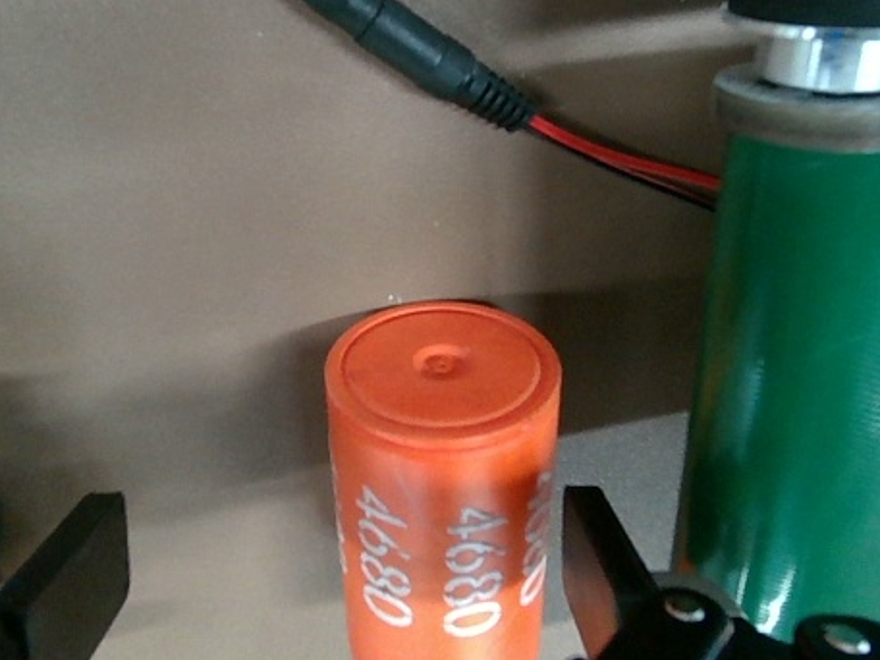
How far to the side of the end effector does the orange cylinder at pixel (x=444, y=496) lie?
1.9 cm right
